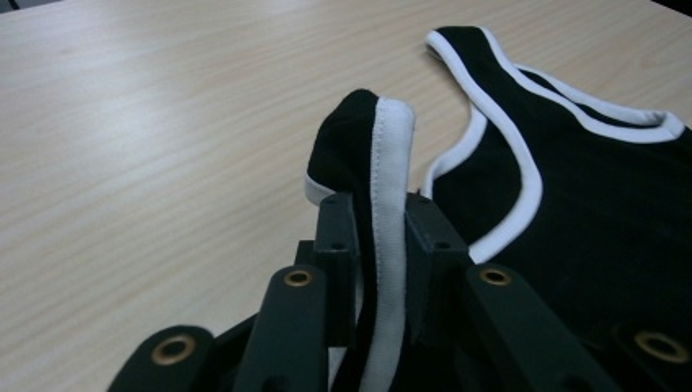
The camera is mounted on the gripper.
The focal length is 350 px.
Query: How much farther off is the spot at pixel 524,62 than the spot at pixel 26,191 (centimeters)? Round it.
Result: around 11 cm
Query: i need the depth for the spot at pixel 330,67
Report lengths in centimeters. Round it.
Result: around 28 cm
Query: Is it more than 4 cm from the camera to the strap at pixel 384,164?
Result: yep
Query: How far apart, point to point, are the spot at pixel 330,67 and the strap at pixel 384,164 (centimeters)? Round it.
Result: around 21 cm
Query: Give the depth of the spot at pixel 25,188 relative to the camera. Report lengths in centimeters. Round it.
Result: around 19 cm
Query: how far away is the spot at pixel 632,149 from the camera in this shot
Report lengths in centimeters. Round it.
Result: around 23 cm
